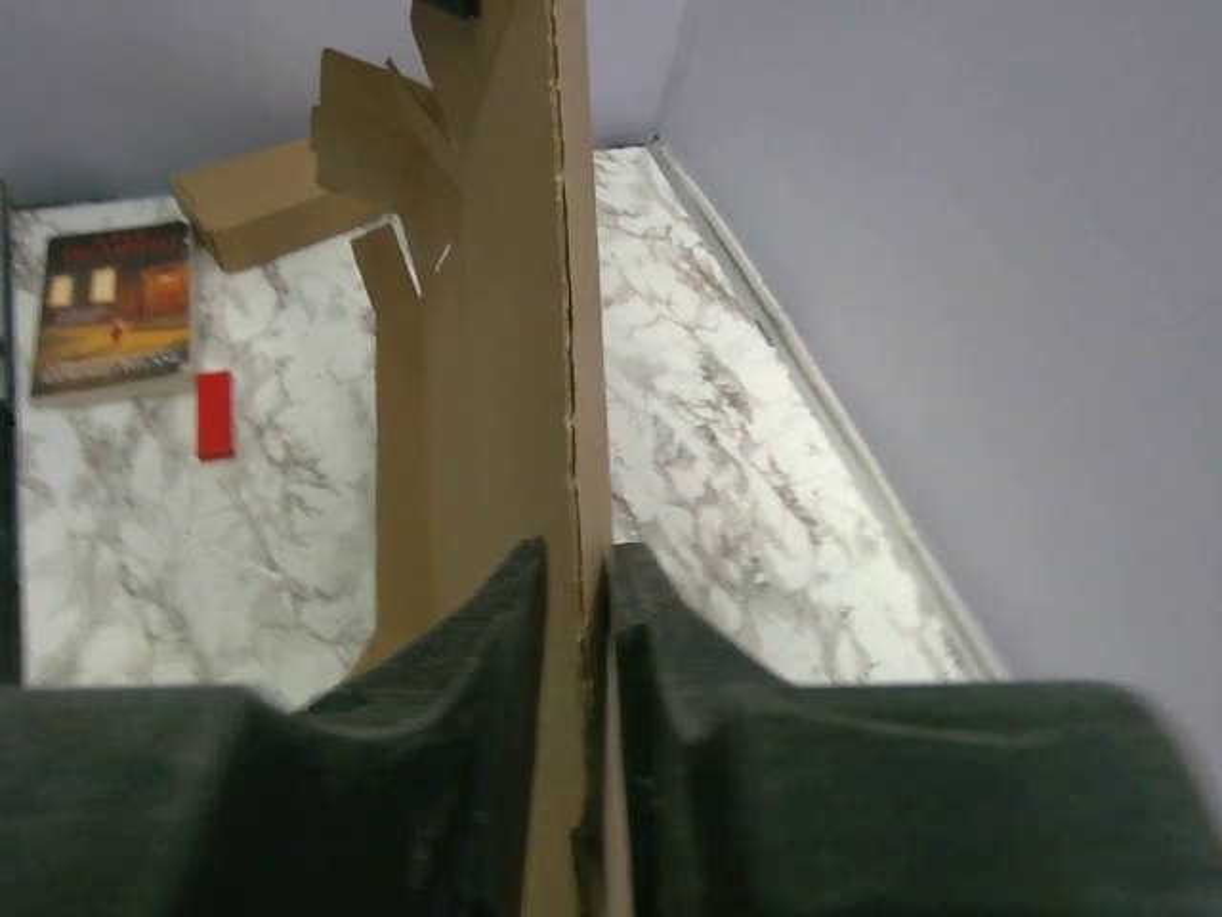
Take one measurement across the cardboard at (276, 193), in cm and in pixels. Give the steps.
True span ~ 11.1 cm
Opposite edges: (262, 149), (295, 249)
Span in pixels = sqrt((295 - 262)**2 + (249 - 149)**2) = 105 px
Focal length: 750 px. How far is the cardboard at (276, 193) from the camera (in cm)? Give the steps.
Distance from the camera = focal length * true span / span in pixels = 750 * 11.1 / 105 = 79.3 cm
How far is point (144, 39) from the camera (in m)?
0.70
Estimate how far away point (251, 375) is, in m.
0.69
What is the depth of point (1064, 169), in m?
0.52
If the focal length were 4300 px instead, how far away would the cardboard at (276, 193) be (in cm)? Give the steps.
Distance from the camera = focal length * true span / span in pixels = 4300 * 11.1 / 105 = 454.6 cm
